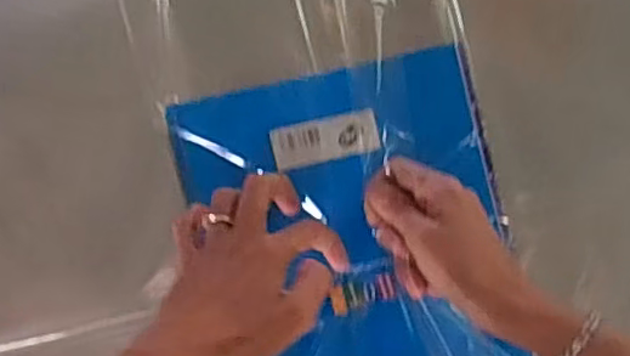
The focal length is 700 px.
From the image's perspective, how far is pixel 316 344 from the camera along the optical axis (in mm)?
453

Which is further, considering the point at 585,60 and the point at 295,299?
the point at 585,60

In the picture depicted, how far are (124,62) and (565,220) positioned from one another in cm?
34.6

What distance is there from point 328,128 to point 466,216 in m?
0.12

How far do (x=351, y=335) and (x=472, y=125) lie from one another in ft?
0.54

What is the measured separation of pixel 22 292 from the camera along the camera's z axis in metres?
0.52

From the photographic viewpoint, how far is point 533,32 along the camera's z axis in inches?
20.90

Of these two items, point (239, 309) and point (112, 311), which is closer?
point (239, 309)

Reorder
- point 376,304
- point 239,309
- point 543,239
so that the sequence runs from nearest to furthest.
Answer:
point 239,309 < point 376,304 < point 543,239

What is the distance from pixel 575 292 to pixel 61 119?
0.40m

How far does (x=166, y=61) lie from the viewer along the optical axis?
540 mm

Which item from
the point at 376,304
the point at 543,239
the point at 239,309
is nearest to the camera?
the point at 239,309

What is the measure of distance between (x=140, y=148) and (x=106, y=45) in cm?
7.7

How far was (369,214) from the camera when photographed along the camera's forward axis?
1.499ft

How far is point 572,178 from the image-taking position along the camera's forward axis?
519 millimetres

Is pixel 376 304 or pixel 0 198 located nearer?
pixel 376 304

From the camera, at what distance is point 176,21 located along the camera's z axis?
0.54m

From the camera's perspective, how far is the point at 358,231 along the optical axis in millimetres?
462

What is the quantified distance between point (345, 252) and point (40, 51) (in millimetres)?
267

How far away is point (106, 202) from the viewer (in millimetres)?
532

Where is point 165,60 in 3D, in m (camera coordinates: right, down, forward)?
(-0.107, -0.084, 0.539)

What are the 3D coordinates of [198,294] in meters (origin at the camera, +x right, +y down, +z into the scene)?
(-0.063, 0.065, 0.388)

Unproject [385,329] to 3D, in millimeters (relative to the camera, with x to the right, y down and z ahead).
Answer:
(48, 103, 459)
